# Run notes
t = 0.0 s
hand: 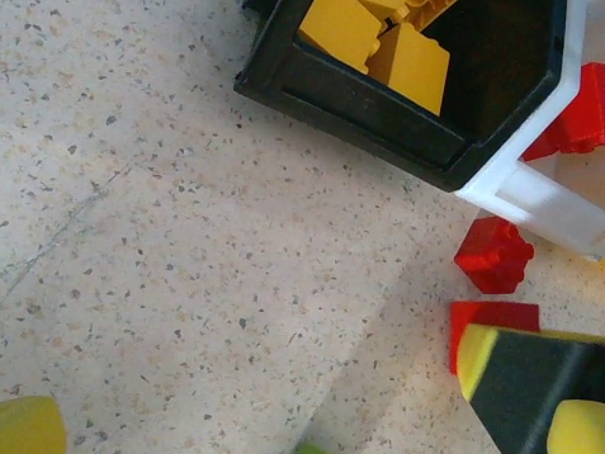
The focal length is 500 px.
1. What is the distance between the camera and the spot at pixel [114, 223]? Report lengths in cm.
18.7
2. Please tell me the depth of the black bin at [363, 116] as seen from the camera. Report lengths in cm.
20.9
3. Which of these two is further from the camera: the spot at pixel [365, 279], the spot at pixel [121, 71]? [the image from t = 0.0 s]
spot at pixel [365, 279]
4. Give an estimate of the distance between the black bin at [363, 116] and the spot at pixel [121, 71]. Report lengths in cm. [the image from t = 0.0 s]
10.0
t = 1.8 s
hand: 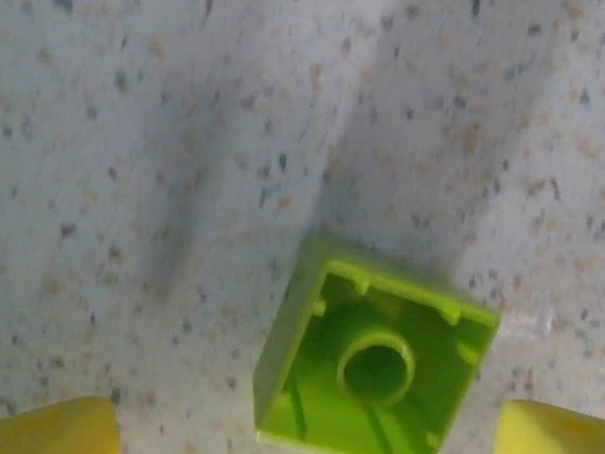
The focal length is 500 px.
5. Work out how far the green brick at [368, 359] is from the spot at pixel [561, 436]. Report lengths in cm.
3.2
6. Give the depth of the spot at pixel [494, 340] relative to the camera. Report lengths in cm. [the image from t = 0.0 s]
21.4
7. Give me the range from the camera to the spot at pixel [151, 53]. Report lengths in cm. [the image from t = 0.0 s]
20.4
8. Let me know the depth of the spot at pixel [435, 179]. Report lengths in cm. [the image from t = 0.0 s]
23.4
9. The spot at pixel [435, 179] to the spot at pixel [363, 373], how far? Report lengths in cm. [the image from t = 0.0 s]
9.8
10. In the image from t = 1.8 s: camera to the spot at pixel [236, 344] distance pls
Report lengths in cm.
9.9
